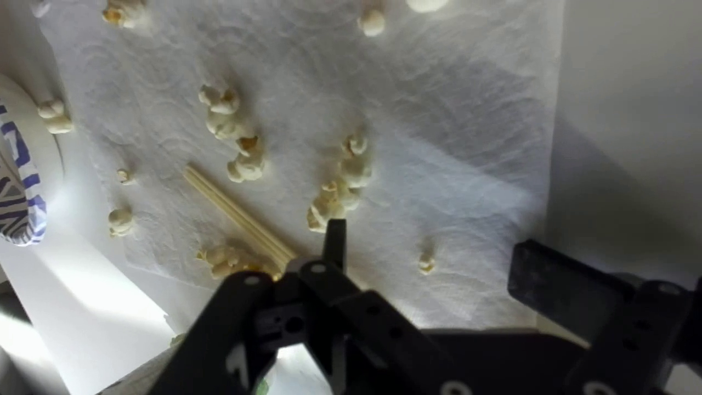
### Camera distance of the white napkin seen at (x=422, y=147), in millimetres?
Roughly 150mm.

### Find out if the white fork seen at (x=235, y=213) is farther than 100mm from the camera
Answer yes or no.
yes

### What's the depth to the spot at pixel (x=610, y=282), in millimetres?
I'd estimate 114mm.

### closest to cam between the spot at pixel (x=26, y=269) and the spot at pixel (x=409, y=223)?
The spot at pixel (x=409, y=223).

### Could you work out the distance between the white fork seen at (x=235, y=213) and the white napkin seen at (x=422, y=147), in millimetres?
Somewhere around 114mm.

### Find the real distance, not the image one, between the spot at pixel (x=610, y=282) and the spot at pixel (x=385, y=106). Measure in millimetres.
approx 92mm

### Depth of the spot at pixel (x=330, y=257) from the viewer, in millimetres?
I'd estimate 131mm.

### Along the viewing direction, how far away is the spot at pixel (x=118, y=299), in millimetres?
Close to 336mm.

